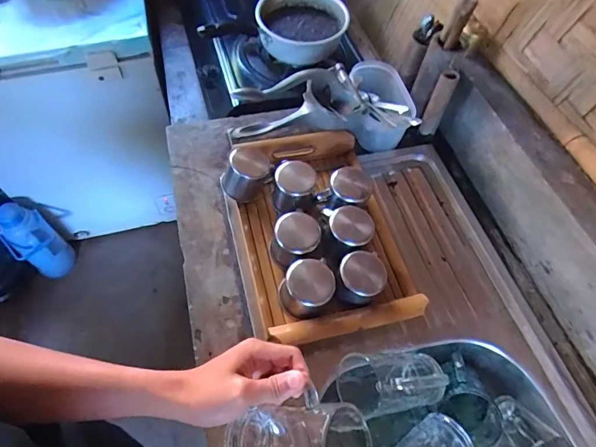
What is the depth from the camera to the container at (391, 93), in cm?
76.4
